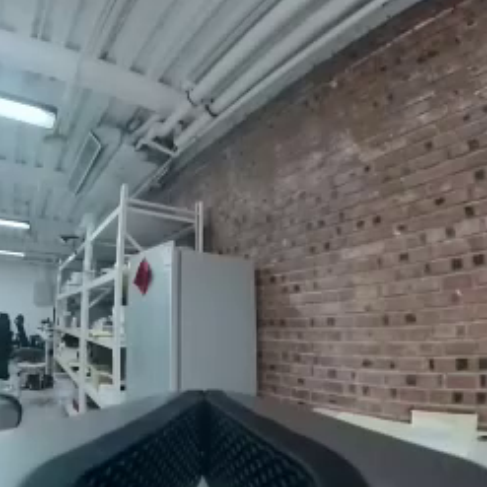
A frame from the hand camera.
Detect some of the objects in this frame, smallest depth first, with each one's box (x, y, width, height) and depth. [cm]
- white cabinet: [126, 244, 130, 154], 136.1 cm
- white metal shelving rack: [53, 185, 150, 227], 239.2 cm

